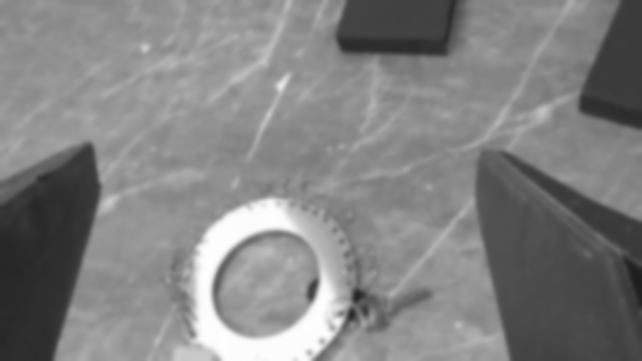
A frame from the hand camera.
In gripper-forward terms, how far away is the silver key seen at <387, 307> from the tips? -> Roughly 0.096m.
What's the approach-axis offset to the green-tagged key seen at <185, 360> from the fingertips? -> Roughly 0.068m.
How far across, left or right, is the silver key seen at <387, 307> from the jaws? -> Right by 0.059m.
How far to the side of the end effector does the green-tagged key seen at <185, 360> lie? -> Left by 0.086m.
